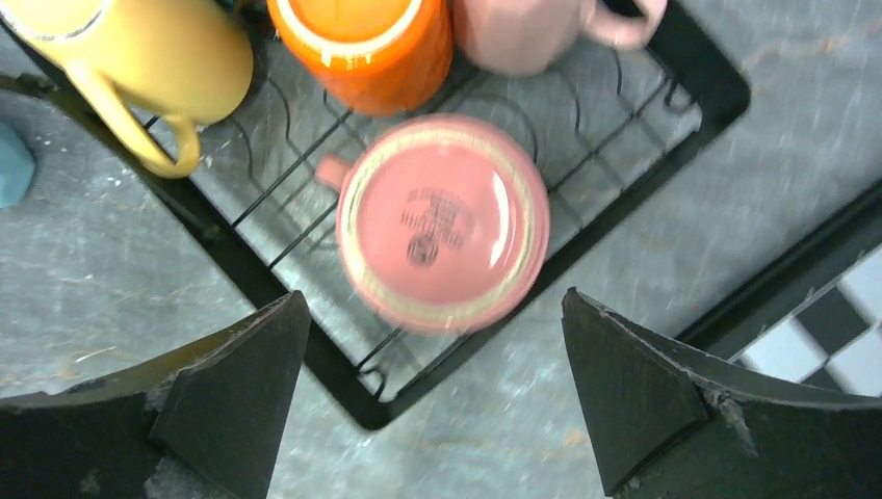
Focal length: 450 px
1. For a person facing the camera, which one is on their left, the pink ghost mug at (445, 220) or the handle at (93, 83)?
the pink ghost mug
2. If the handle tows the pink ghost mug behind it, which way is the pair heading in the image, right or left?
left
